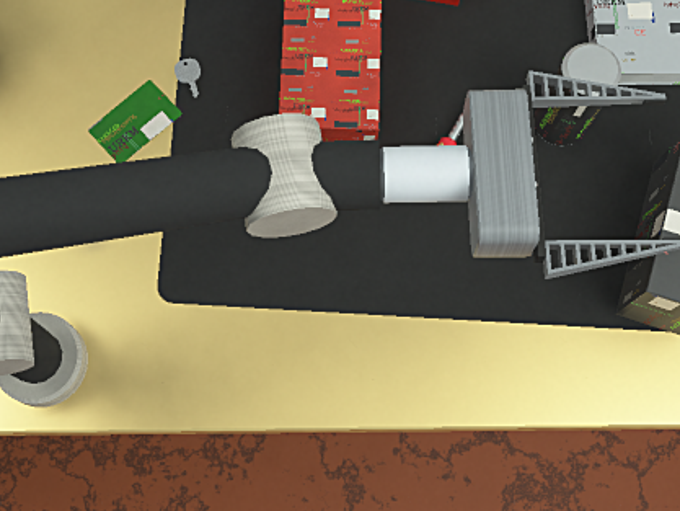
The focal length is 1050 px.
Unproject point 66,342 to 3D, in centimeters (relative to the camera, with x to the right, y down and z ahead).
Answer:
(-25.9, 8.2, 98.8)

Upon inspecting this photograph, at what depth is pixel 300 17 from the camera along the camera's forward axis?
1047mm

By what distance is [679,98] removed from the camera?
3.634 feet

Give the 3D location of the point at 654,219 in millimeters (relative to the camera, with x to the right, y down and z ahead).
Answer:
(291, -34, 1007)

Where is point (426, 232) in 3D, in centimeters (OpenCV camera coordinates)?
(8.5, -2.3, 106.3)

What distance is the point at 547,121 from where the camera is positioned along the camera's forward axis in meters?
1.053

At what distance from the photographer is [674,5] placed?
1104mm

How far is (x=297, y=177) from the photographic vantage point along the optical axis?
0.738m

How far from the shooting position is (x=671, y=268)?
958 millimetres

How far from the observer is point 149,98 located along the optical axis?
3.575 feet

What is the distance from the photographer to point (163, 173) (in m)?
0.699

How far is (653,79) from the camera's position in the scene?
110.2cm
